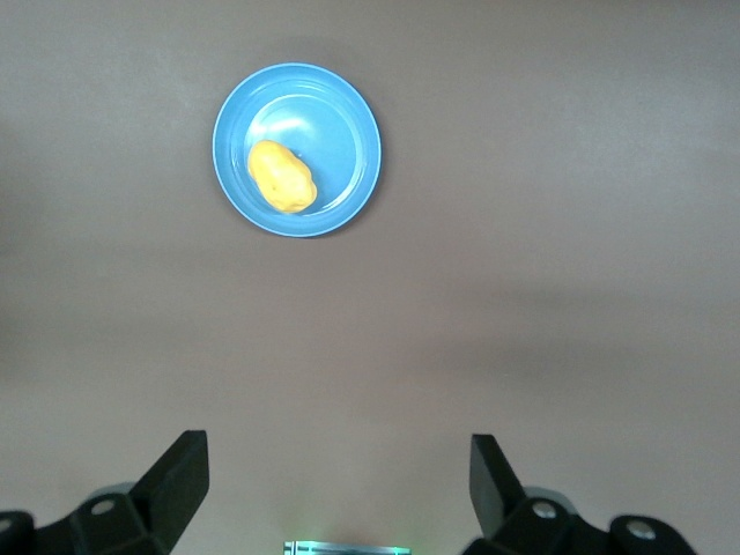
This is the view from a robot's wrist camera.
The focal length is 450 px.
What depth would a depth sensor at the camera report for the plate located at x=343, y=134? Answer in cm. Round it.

54cm

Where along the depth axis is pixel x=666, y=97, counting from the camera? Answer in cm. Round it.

54cm

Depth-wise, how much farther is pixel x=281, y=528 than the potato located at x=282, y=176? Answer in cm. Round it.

17cm

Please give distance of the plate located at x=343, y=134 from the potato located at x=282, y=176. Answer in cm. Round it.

10cm

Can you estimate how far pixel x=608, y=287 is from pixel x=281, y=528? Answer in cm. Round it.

59cm

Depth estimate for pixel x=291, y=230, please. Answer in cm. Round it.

56cm

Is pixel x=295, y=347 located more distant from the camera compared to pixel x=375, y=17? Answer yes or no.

yes

